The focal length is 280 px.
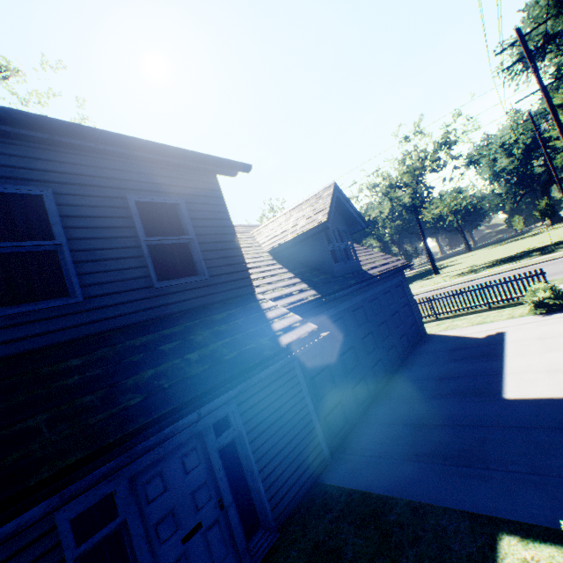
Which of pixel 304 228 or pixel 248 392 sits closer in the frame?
pixel 248 392

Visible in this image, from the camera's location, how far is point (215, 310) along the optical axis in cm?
495

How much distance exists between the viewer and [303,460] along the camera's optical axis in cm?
559

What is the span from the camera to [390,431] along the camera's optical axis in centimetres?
651

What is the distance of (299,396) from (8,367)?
15.6 feet

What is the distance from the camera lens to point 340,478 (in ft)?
18.0

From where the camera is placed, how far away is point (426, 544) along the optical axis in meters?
3.72

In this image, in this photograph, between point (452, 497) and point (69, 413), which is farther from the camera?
point (452, 497)

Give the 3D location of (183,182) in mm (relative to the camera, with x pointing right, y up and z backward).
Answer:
(-1912, 1929, -5488)

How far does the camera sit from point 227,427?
495 centimetres

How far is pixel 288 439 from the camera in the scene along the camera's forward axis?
5488 mm

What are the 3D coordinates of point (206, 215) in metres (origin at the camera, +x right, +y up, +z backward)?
(-1.51, 1.32, -5.66)

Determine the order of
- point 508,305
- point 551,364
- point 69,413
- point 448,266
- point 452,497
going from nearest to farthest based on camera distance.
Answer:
point 69,413, point 452,497, point 551,364, point 508,305, point 448,266

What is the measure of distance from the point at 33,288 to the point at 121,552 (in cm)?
352

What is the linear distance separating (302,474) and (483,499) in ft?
9.65

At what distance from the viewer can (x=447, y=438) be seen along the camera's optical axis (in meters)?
5.61

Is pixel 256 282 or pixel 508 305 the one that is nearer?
pixel 256 282

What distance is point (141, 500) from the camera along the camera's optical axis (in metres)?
3.54

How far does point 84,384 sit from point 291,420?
156 inches

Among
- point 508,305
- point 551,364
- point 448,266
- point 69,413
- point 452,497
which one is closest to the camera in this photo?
point 69,413

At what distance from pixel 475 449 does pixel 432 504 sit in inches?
58.9

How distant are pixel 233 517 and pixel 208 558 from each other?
53cm

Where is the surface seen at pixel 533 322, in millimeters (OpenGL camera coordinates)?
(9107, -1478, -10172)
